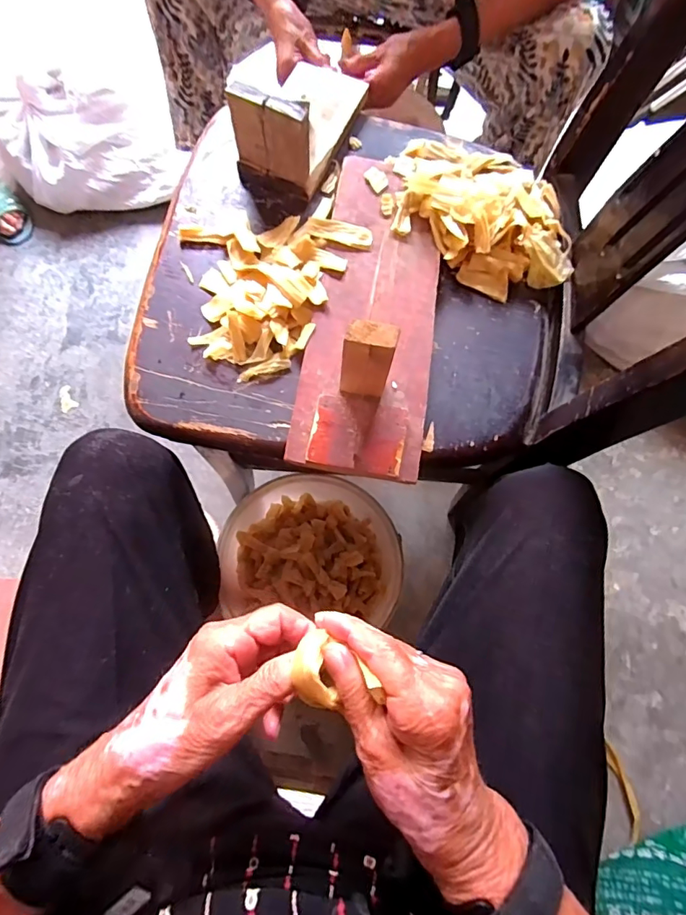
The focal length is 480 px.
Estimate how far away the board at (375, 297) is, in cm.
43.5
